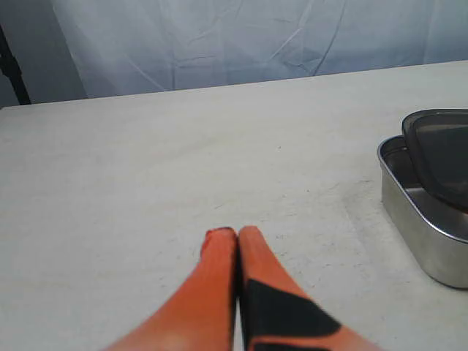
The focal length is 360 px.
- if the hand moves 80 millimetres straight ahead, does it still fall short of the lid
A) Yes B) No
- A
- To grab the lid, do I steer left or right?
A) right B) left
- A
- how much do we shift the wrist sideways to center the fingers on the lunch box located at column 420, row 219
A) left by 139 millimetres B) right by 139 millimetres
- B
